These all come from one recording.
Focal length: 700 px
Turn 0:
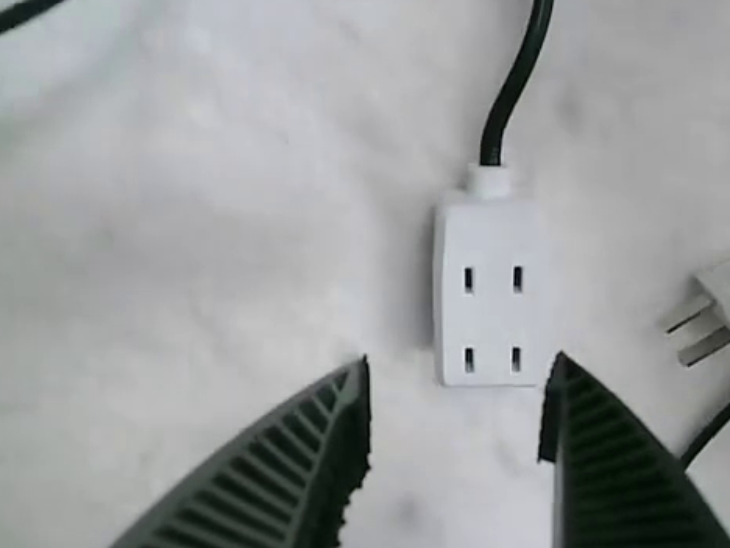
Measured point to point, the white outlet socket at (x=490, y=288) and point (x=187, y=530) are 10.0 centimeters apart.
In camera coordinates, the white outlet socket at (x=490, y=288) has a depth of 17.1 centimeters.
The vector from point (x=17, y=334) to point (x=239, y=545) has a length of 14.8 centimeters.
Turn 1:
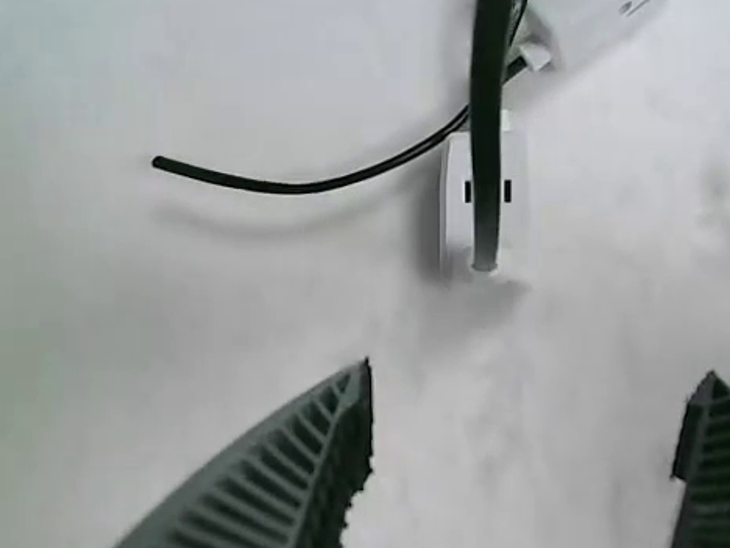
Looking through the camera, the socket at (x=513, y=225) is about 20.7 centimeters away.
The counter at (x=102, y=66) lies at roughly 25.4 centimeters from the camera.
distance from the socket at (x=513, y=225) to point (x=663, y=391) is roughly 7.3 centimeters
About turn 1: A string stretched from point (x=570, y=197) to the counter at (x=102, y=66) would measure 16.9 centimeters.
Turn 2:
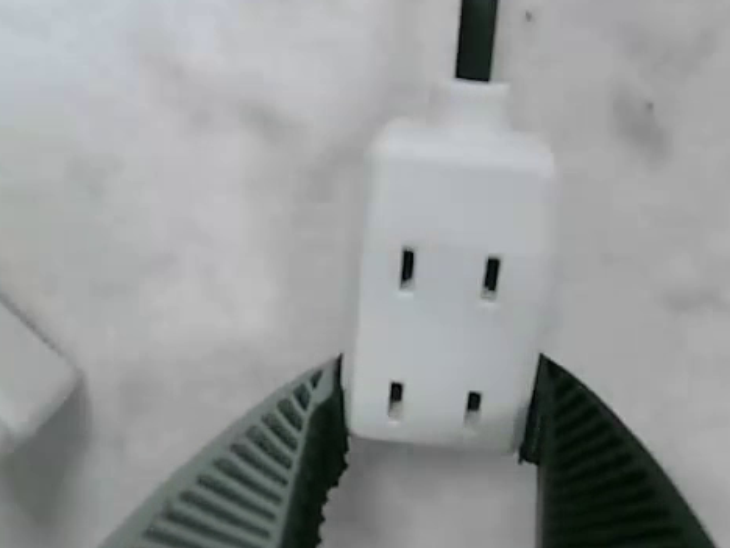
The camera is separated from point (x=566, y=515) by 8.8 centimeters.
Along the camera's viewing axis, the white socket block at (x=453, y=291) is 9.7 centimeters out.
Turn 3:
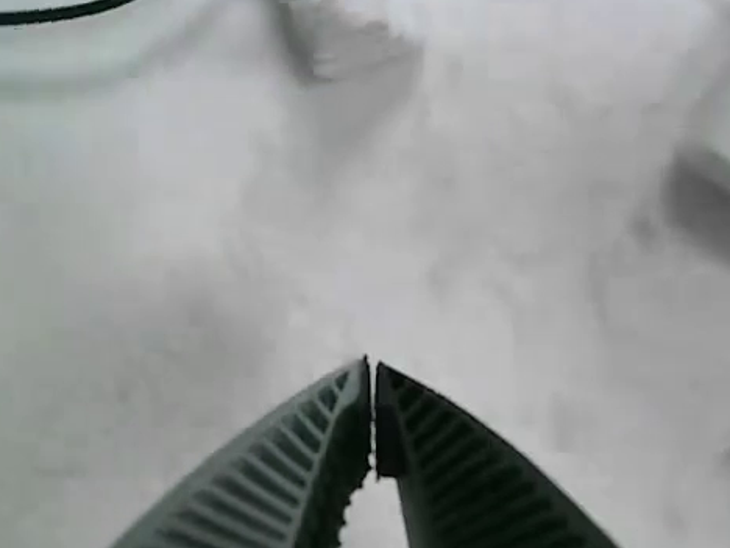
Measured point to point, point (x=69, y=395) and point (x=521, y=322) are 13.7 centimeters apart.
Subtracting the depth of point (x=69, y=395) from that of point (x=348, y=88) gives -3.1 centimeters.
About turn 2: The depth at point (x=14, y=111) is 13.5 centimeters.
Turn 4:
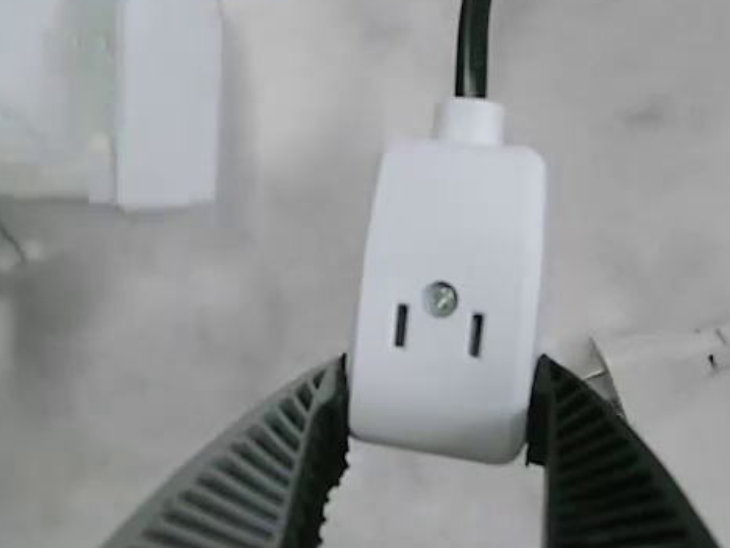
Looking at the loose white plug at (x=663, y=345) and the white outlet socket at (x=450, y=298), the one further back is the loose white plug.
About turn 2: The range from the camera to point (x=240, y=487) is 9.5 centimeters.
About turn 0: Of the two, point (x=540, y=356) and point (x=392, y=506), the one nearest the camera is point (x=540, y=356).
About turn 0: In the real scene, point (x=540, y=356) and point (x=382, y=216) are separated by 5.4 centimeters, point to point.
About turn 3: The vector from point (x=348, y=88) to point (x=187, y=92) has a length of 4.6 centimeters.
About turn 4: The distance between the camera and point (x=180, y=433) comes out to 19.5 centimeters.
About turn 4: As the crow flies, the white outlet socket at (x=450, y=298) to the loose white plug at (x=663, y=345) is 8.5 centimeters.
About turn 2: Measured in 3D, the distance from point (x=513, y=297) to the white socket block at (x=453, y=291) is 0.8 centimeters.
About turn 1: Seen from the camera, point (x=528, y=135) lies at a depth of 22.7 centimeters.
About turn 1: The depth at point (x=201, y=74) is 24.7 centimeters.
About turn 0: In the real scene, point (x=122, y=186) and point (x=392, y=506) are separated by 12.6 centimeters, point to point.
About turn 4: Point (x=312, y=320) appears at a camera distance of 17.9 centimeters.
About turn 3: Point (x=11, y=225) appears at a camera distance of 21.9 centimeters.
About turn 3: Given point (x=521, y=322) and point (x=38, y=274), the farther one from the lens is point (x=38, y=274).
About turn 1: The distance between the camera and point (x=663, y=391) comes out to 21.9 centimeters.
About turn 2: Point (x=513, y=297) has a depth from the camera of 9.6 centimeters.
